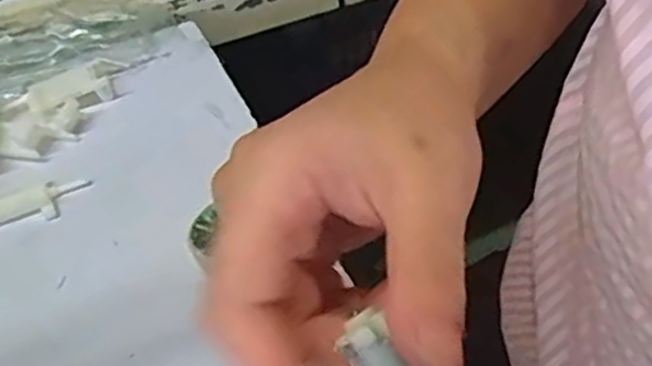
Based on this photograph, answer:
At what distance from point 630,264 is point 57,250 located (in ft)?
0.86

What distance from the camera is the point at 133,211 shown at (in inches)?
14.92

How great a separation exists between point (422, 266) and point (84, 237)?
23.2 centimetres

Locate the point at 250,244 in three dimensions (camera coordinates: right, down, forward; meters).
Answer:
(-0.019, 0.016, 0.195)

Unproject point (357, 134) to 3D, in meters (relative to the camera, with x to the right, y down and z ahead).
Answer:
(0.009, -0.014, 0.209)

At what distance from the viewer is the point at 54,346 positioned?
33.3 centimetres

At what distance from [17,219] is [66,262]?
1.52 inches

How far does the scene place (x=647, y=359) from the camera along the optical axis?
10.36 inches

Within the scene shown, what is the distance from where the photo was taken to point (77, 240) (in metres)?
0.37

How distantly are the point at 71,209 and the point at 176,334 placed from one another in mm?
97

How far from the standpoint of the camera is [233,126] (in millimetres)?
413

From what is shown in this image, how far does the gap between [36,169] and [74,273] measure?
7.6 cm

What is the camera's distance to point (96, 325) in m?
0.34

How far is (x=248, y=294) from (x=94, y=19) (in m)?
0.32

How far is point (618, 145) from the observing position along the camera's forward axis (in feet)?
0.80

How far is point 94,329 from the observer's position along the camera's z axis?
1.108 feet

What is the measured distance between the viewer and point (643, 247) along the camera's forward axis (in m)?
0.23

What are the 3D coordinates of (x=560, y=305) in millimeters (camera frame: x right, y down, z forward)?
(109, 57, 332)
